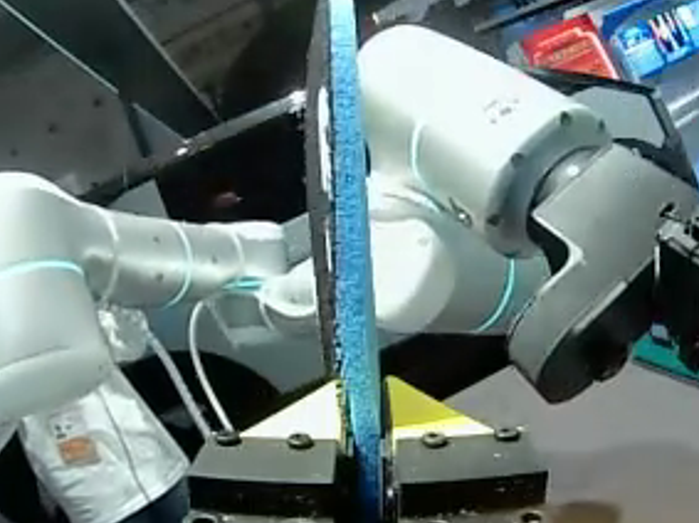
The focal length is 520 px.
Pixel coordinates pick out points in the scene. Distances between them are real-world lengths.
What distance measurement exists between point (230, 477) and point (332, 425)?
0.03m

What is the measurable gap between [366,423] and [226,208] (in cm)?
280.2

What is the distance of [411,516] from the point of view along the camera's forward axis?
0.256 feet

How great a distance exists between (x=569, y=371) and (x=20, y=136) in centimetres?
595.1

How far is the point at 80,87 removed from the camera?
501.1cm

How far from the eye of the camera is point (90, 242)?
0.41 m

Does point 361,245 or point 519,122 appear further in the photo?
point 519,122

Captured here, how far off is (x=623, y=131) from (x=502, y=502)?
3.12 meters

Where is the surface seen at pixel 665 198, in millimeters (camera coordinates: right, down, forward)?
(139, -24, 199)

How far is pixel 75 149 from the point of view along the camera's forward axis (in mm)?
4978

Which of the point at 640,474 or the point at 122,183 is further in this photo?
the point at 122,183

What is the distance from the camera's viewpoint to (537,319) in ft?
0.68

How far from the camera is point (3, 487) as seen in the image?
265.2cm

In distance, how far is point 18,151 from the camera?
15.456 feet

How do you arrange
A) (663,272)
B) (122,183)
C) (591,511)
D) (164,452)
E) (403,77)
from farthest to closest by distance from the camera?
(122,183) → (164,452) → (591,511) → (403,77) → (663,272)

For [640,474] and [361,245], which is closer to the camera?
[361,245]

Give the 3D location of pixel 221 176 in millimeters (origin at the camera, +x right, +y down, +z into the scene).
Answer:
(-702, -455, 2772)

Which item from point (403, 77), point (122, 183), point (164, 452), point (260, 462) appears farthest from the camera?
point (122, 183)

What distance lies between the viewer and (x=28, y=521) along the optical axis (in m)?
2.77

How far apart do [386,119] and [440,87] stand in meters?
0.05

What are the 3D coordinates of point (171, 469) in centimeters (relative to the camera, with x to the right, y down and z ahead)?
(-46.5, 55.9, 125.1)

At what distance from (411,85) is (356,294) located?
0.814 feet

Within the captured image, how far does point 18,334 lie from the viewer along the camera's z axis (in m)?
0.33
